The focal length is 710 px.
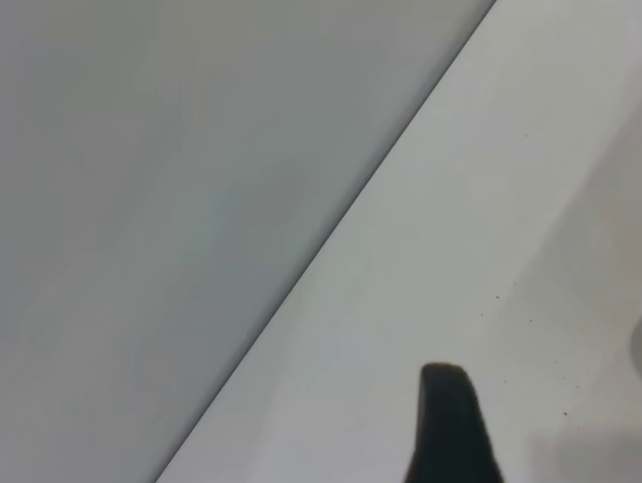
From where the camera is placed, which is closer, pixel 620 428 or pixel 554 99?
pixel 620 428

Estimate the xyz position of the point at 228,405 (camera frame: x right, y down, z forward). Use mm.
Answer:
(-86, 154, 669)

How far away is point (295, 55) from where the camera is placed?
582 mm

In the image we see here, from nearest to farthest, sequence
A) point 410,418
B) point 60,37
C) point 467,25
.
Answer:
point 60,37 < point 410,418 < point 467,25

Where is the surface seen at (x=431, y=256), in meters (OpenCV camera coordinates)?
(0.095, 0.013, 0.613)

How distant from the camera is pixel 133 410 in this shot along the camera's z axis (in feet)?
2.184

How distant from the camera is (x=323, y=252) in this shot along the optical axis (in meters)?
0.670

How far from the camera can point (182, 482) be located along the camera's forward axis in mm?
670

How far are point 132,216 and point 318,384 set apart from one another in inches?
8.56

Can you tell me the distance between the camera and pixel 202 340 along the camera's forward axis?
0.675 m

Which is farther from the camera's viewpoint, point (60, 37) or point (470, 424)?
point (60, 37)

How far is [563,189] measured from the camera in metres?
0.577

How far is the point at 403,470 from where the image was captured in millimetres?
575

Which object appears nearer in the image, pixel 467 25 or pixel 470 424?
pixel 470 424

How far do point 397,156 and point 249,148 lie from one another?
0.143 m

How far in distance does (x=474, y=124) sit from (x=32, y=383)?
0.431 metres

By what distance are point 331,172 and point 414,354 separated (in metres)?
0.188

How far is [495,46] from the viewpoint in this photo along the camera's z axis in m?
0.641

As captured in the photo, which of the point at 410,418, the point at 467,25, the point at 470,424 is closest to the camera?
the point at 470,424

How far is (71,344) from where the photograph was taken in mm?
588

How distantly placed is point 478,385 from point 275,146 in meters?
0.260

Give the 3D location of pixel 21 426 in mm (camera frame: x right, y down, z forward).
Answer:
(-249, 154, 599)

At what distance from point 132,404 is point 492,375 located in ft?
1.075
